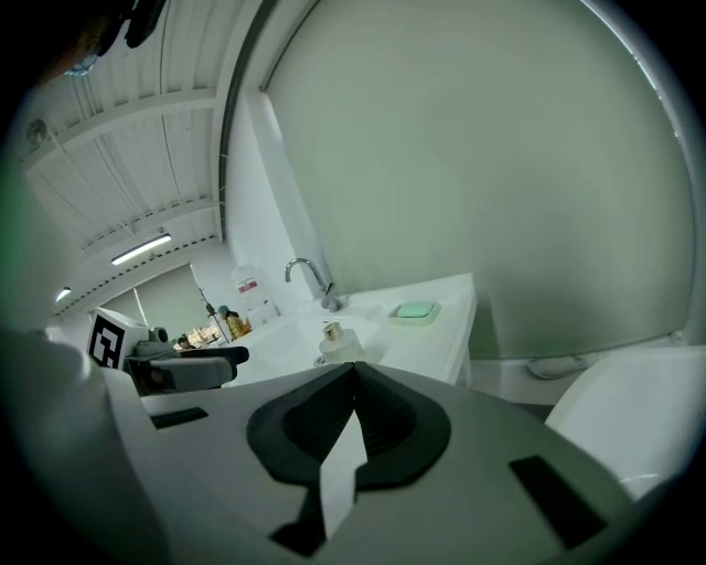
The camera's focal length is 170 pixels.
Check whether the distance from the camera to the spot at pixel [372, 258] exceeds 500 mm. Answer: yes
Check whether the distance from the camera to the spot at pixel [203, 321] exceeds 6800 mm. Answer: no
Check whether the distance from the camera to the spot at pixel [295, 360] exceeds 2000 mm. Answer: no
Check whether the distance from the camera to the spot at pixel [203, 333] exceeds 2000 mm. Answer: yes
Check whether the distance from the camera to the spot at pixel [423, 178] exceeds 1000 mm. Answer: no
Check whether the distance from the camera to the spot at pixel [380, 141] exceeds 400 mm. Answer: yes
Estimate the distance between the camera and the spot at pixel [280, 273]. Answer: 1155 mm
